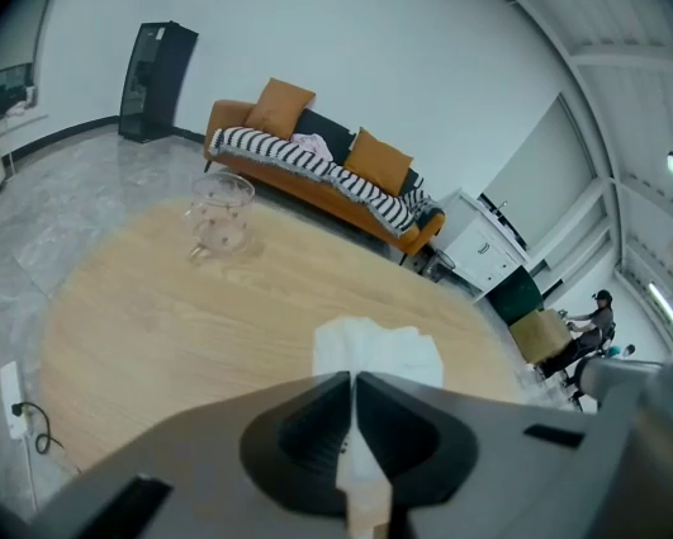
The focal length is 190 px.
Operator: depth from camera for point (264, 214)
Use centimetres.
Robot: 38.9
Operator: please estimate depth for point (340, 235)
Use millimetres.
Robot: 1436
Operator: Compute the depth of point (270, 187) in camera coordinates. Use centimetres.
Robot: 146.9
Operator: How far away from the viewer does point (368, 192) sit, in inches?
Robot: 47.6
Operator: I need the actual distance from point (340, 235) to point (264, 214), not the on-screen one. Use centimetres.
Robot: 107.2
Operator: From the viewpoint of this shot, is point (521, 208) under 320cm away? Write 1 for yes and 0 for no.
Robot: 1
